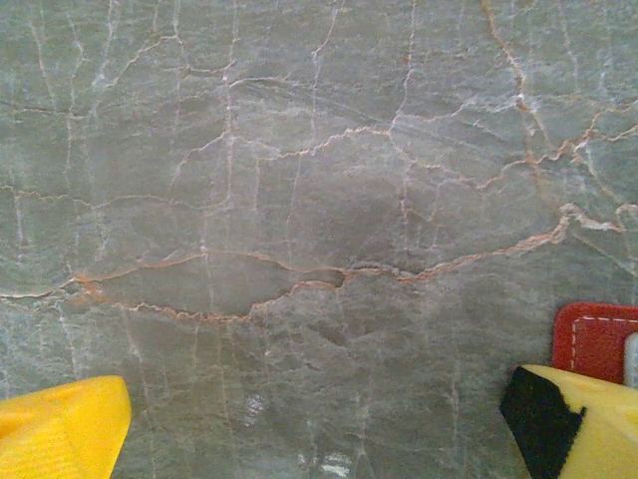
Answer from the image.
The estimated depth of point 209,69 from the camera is 10 cm.
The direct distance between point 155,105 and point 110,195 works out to 3 cm.
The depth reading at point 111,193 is 11 cm.
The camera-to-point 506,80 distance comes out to 9 cm.
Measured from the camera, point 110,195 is 11 cm away.
